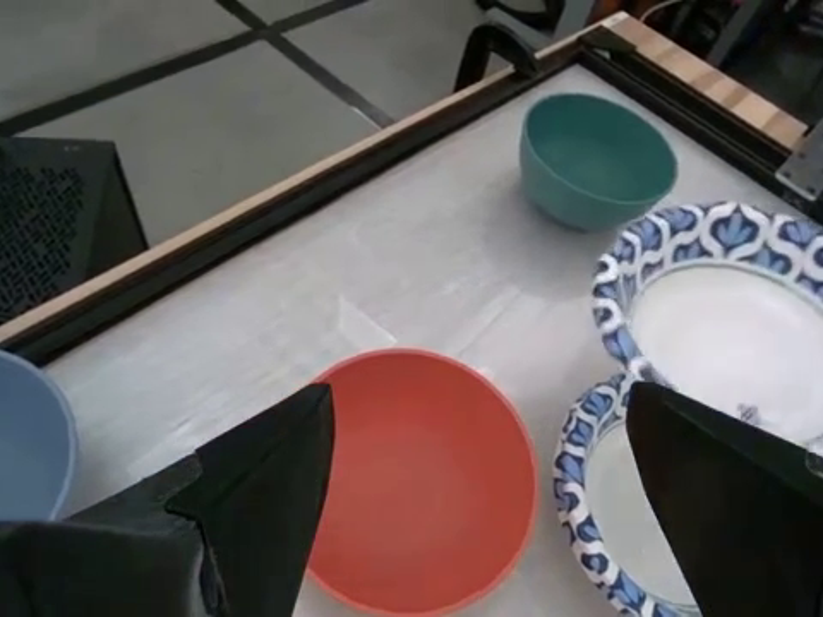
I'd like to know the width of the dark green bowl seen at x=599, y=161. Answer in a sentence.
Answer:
It's about 152 mm across.
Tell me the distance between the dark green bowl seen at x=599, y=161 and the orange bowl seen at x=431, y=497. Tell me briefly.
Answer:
Around 411 mm.
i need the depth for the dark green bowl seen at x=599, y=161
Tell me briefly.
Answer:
Maybe 600 mm.
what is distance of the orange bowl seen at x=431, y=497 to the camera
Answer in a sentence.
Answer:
It's roughly 369 mm from the lens.
